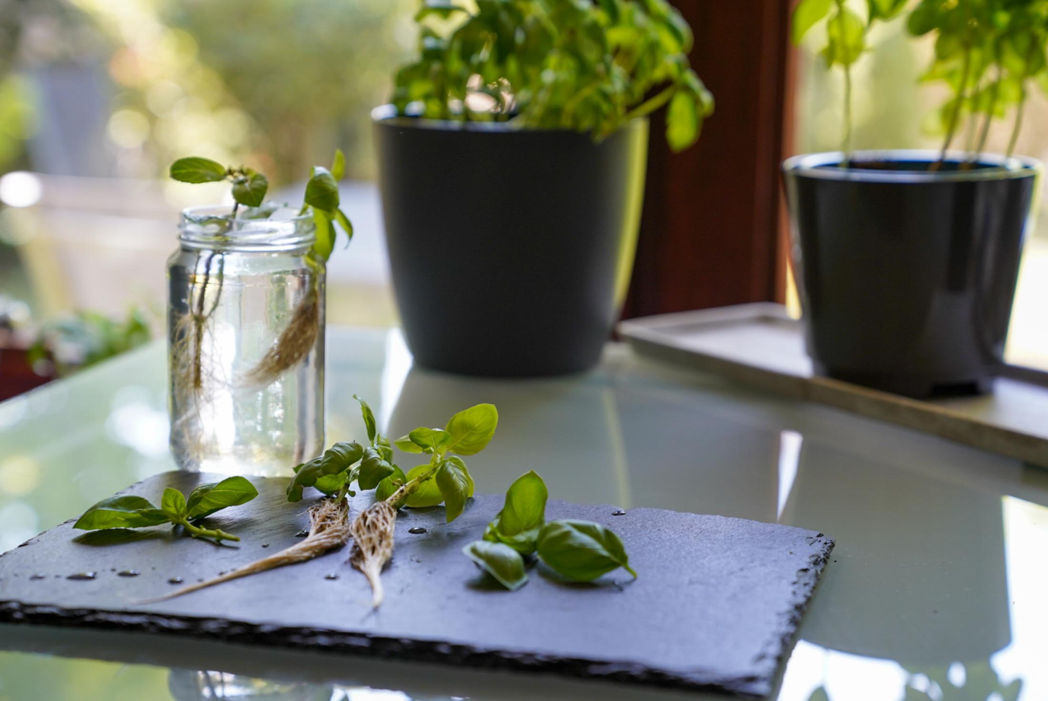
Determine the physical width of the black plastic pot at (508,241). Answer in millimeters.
197 millimeters

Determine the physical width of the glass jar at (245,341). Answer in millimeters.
80 millimeters

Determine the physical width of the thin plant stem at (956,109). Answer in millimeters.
5 millimeters

